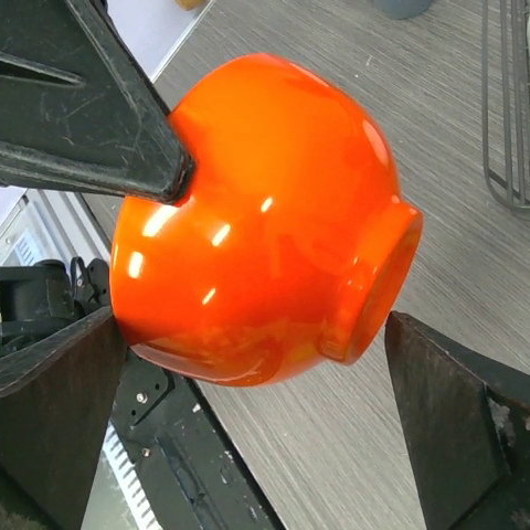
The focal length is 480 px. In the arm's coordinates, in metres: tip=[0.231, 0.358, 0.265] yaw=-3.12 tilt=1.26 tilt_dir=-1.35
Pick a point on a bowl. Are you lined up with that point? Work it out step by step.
Bowl: pixel (266, 209)
Where the gripper would land if it went straight down: (252, 320)
Error right in the image: about 0.026 m
Error up in the image: about 0.017 m
Image right, in the arm's axes = (cos(yaw), sin(yaw)) = (cos(-3.12), sin(-3.12)) = (-1.000, -0.022)
Image up, in the arm's axes = (-sin(yaw), cos(yaw)) = (0.022, -1.000)
Move = error right * image right + error up * image up = 0.026 * (-1.000, -0.022) + 0.017 * (0.022, -1.000) = (-0.026, -0.018) m
Target = tip + move = (0.231, 0.358) + (-0.026, -0.018) = (0.205, 0.340) m
Distance to move = sqrt((-0.026)^2 + (-0.018)^2) = 0.032 m
Lined up (within 0.02 m)? 0.032 >= 0.02, so no
